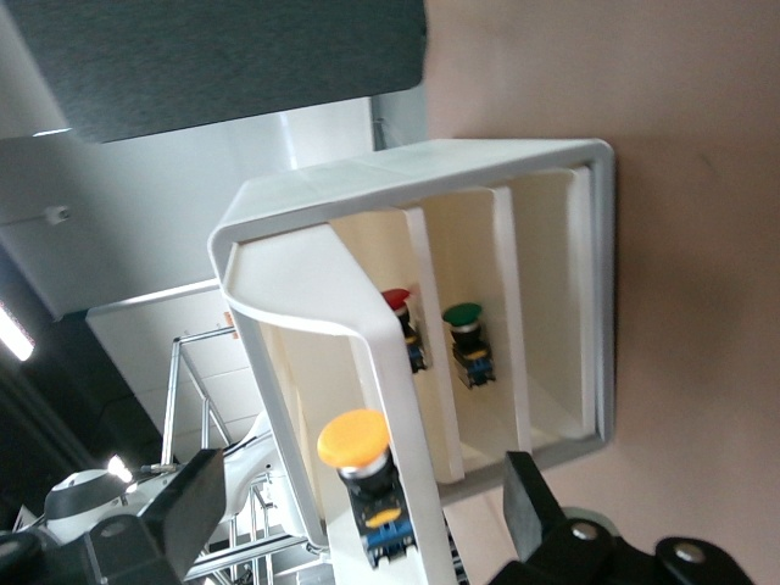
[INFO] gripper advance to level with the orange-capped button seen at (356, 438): 71 mm
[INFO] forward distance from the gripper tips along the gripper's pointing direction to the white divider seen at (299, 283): 55 mm
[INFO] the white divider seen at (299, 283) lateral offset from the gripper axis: left: 32 mm
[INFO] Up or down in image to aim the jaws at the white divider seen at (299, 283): up
